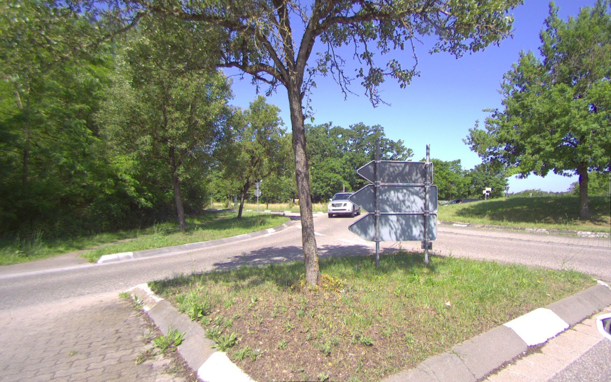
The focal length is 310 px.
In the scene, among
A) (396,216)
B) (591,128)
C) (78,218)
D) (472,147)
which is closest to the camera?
(396,216)

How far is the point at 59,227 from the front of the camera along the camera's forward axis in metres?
11.8

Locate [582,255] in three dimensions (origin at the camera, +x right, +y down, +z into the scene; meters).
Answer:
(6.67, 1.45, 7.62)

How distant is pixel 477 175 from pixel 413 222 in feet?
267

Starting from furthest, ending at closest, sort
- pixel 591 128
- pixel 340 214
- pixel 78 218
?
pixel 340 214 → pixel 78 218 → pixel 591 128

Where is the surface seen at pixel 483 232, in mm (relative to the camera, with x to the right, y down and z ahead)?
(6586, 1401, 11738)

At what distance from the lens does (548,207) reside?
1530 cm

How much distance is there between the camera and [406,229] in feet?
19.2

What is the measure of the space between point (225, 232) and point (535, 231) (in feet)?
37.2

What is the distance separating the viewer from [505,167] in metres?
12.8

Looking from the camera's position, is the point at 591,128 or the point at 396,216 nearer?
the point at 396,216

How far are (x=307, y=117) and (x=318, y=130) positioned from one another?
7166 cm

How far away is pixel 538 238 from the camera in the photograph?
10163 mm

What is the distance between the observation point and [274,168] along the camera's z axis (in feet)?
62.8

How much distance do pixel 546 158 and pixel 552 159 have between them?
0.27 m

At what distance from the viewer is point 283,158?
13.3 feet

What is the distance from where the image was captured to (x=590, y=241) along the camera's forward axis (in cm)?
938

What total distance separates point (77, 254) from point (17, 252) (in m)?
1.71

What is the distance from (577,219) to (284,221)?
13179 mm

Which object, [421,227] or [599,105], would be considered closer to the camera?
[421,227]

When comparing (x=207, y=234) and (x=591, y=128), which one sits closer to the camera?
(x=207, y=234)

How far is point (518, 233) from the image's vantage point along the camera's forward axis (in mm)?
11009

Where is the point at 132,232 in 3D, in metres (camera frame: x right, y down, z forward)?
(-7.52, 1.62, 13.47)
